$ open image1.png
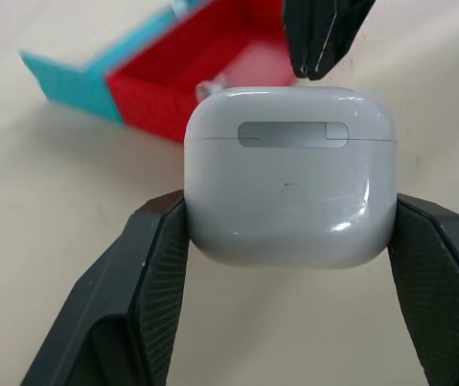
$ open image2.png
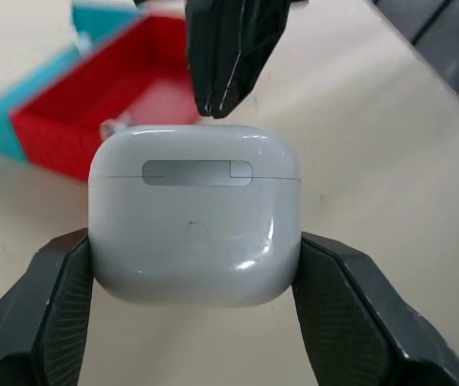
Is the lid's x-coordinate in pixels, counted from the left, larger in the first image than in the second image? yes
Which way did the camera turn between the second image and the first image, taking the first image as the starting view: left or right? right
